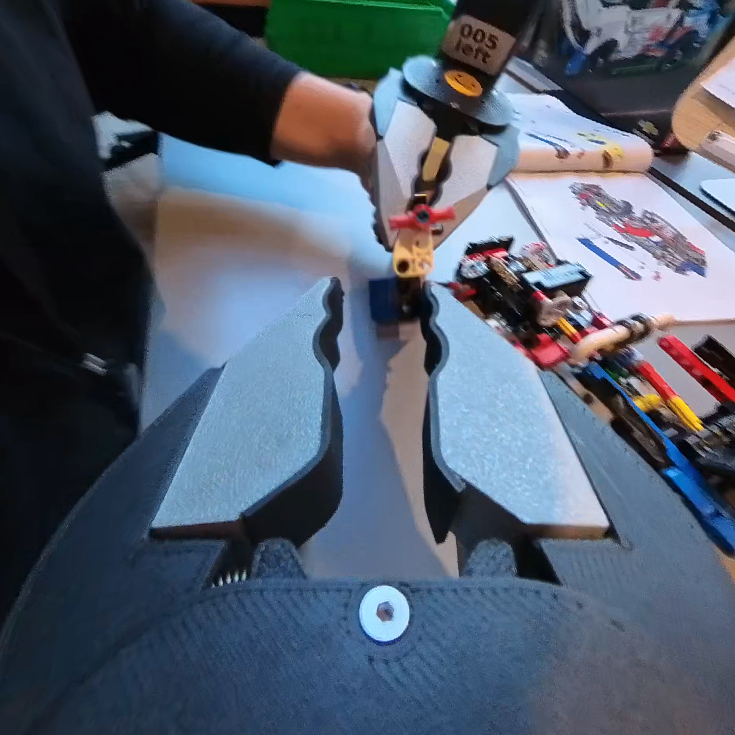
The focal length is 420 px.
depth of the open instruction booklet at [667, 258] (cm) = 38.4
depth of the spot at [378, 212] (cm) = 19.9
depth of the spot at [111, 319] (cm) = 24.6
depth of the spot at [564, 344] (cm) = 28.1
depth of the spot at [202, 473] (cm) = 7.4
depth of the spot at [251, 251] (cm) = 35.0
